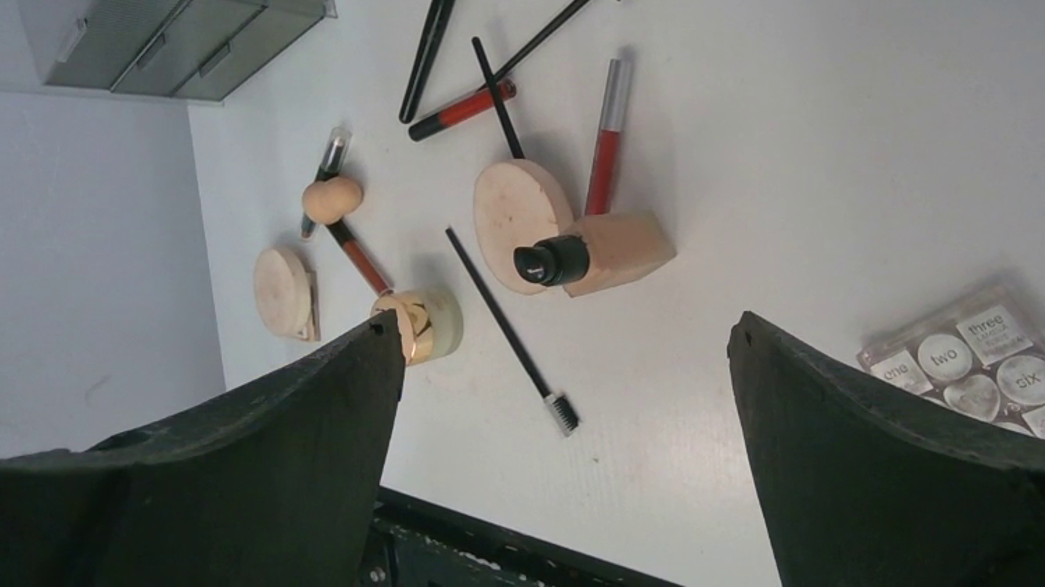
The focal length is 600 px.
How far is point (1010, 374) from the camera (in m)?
0.24
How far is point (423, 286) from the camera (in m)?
0.48
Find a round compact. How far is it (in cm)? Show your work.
Position in the image: (943, 353)
Opposite edges: (945, 335), (945, 381)
Apparent size = 381 - 335 = 46 px
Real size ~ 2.0 cm
Depth = focal length * real size / apparent size = 600 * 2.0 / 46 = 26.1 cm
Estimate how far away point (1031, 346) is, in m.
0.23
